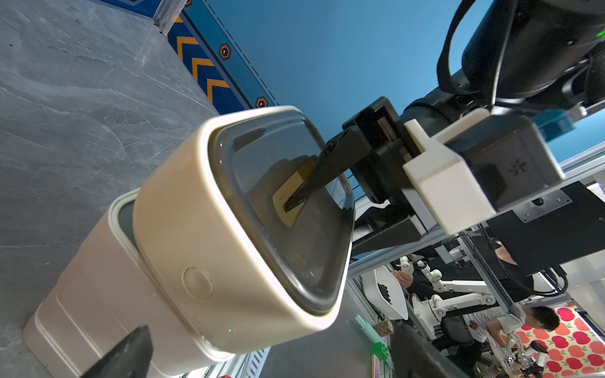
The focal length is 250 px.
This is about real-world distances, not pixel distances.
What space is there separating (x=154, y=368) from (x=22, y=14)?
616 millimetres

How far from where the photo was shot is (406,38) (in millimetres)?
680

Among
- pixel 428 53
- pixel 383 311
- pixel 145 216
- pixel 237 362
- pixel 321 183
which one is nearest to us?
pixel 145 216

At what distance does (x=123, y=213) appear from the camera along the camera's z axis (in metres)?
0.144

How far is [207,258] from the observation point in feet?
0.337

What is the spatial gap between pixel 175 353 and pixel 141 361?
100mm

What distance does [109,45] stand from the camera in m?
0.537

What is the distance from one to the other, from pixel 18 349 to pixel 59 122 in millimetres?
308

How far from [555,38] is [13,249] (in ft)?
1.632

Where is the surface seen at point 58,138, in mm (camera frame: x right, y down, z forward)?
(-378, -73, 350)

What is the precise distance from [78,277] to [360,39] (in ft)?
2.495

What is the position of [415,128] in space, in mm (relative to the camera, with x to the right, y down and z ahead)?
(75, -38, 181)

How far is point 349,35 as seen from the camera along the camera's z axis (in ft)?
2.332

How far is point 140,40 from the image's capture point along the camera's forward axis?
25.08 inches

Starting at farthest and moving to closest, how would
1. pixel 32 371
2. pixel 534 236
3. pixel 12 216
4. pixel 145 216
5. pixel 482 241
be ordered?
1. pixel 482 241
2. pixel 534 236
3. pixel 12 216
4. pixel 32 371
5. pixel 145 216

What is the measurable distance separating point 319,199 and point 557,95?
0.186m

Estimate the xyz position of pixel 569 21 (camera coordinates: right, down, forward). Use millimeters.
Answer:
(132, -78, 145)

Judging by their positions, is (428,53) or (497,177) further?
(428,53)

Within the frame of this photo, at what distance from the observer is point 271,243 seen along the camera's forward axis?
0.105 m

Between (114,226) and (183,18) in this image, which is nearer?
(114,226)

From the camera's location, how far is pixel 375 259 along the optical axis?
2.838 feet

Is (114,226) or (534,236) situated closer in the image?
(114,226)

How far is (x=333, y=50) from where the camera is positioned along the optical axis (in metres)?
0.731
